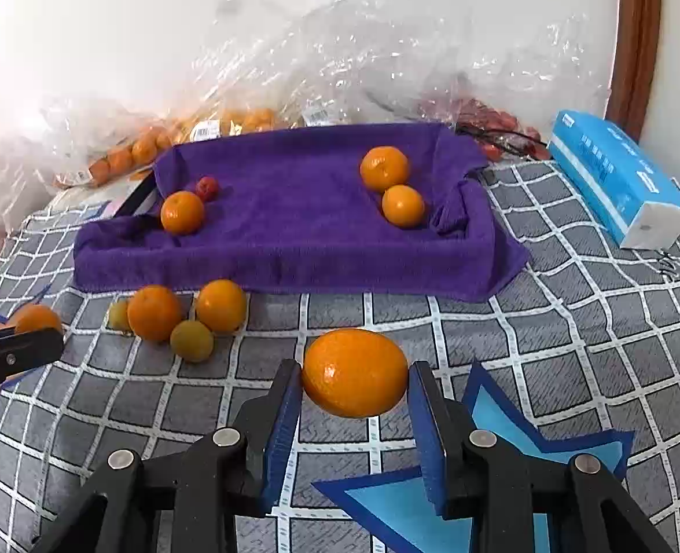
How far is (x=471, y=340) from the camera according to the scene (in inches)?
7.76

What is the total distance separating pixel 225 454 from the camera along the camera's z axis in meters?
0.071

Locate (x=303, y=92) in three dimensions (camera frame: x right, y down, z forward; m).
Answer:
(-0.044, -0.216, 0.379)

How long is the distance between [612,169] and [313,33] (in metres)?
0.371

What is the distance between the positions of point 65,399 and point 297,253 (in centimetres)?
20.0

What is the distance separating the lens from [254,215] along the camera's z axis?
1.023ft

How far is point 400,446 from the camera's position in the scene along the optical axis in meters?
0.163

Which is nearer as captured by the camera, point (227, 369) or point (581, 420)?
point (581, 420)

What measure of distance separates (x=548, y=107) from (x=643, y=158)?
0.185 metres

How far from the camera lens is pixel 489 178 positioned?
0.320 m

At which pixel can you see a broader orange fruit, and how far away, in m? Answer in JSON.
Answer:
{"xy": [355, 372], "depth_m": 0.109}

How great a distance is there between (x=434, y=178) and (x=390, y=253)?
13.4 centimetres

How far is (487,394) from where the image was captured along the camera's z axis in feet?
0.575

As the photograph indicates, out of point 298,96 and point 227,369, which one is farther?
point 298,96

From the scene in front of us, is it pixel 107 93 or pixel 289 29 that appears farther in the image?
pixel 107 93

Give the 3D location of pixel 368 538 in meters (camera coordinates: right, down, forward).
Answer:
(0.011, 0.115, 0.126)

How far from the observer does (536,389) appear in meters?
0.169

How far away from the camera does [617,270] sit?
0.714 feet
